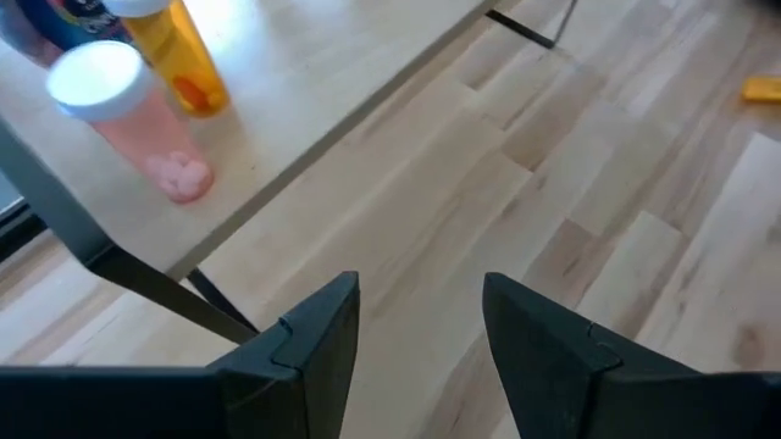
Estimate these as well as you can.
Which is nearer the gripper, the blue-lidded jar near (75, 22) or the pinkish bottle near (104, 90)?
the pinkish bottle
